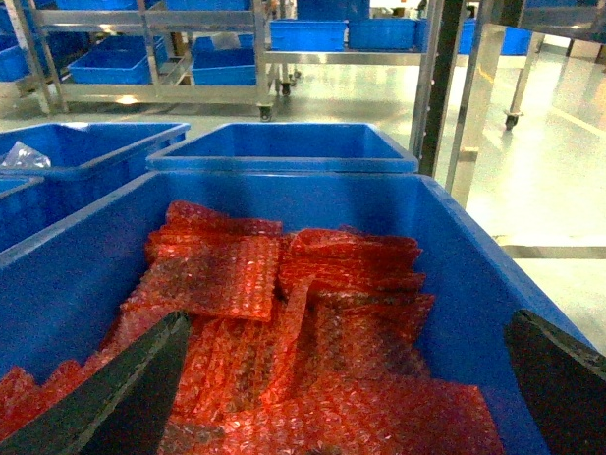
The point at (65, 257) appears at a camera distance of 31.2 centimeters.
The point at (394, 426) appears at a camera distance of 21.3 centimeters.
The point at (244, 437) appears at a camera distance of 22.1 centimeters.
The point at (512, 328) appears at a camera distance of 9.7 centimeters.
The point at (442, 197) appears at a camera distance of 40.9 centimeters.
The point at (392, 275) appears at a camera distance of 40.0 centimeters.
